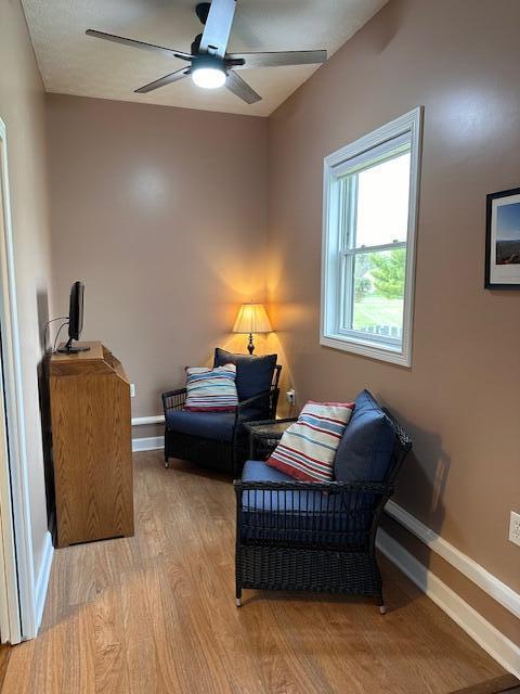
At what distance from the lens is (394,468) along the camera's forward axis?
2100 mm

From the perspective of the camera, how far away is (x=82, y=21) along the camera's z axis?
8.71ft

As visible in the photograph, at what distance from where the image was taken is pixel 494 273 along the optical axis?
6.12 feet

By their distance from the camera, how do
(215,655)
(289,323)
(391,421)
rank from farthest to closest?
(289,323), (391,421), (215,655)

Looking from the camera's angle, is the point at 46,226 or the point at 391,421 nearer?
the point at 391,421

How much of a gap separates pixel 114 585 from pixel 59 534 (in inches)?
20.6

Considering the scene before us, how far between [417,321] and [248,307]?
204cm

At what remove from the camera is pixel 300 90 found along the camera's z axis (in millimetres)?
3516

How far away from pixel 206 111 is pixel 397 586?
3729 mm

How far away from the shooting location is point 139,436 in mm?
4156

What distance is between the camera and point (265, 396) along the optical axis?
377 cm

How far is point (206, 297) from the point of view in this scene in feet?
13.8

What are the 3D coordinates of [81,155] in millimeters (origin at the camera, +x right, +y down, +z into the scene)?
(-1395, -1496, 3744)

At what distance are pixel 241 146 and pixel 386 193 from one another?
186 centimetres

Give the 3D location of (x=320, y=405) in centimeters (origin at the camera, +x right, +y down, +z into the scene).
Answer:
(33, 32, 264)

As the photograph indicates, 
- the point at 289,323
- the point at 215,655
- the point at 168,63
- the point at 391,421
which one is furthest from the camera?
the point at 289,323

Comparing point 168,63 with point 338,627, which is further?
point 168,63

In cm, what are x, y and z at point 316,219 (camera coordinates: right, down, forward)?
(40, -90, 337)

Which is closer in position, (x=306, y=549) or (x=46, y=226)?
(x=306, y=549)

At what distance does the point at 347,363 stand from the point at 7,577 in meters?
2.07

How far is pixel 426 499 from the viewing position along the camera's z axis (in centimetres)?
231

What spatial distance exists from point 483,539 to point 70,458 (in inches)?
81.6

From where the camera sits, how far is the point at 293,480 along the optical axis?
2361 millimetres
